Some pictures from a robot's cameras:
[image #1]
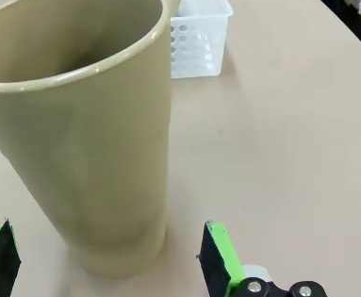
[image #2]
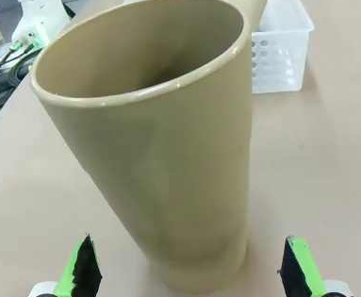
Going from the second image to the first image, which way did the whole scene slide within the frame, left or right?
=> Left.
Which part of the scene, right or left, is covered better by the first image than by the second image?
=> Right.
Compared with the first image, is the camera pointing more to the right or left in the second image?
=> Left.
